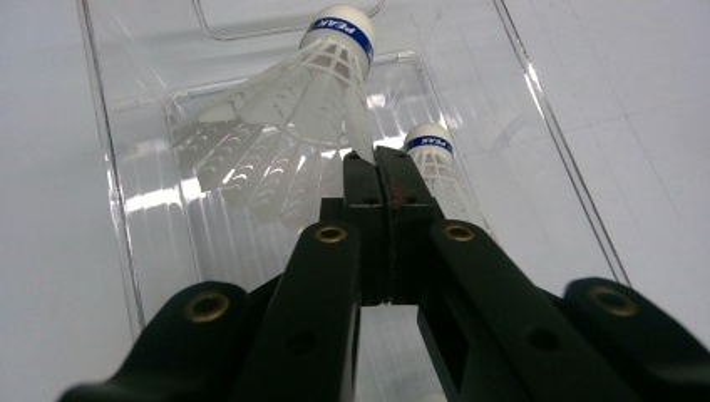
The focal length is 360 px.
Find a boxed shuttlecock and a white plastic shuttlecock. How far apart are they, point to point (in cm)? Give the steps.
Boxed shuttlecock: at (298, 69), depth ≈ 11.6 cm
White plastic shuttlecock: at (282, 161), depth ≈ 12.5 cm
Offset in the image plane ≈ 2.9 cm
Depth offset = 12.5 - 11.6 = 0.9 cm
Total distance = √(offset in the image plane² + depth offset²) = √(2.9² + 0.9²) = 3.0 cm
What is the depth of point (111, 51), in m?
0.202
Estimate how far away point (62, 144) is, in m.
0.185
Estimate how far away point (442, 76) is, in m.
0.227
